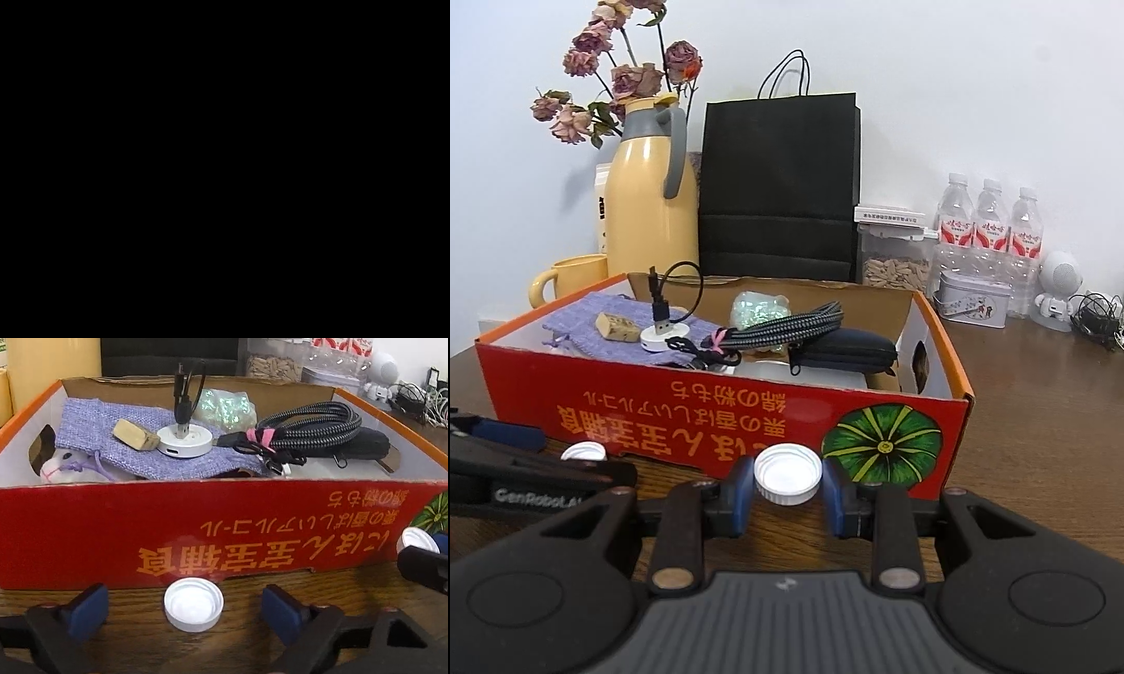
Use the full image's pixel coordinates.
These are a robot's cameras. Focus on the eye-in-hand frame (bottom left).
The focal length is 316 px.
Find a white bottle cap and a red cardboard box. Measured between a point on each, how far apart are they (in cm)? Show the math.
White bottle cap: at (193, 604), depth ≈ 15.4 cm
Red cardboard box: at (188, 526), depth ≈ 14.4 cm
Gap in the image plane ≈ 4.0 cm
Depth gap = 15.4 - 14.4 = 1.0 cm
Distance = √(gap in the image plane² + depth gap²) = √(4.0² + 1.0²) = 4.1 cm
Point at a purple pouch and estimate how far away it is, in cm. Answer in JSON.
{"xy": [86, 426], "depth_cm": 18.4}
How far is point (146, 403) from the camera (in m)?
0.33
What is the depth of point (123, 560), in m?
0.15
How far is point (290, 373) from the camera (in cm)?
49.5
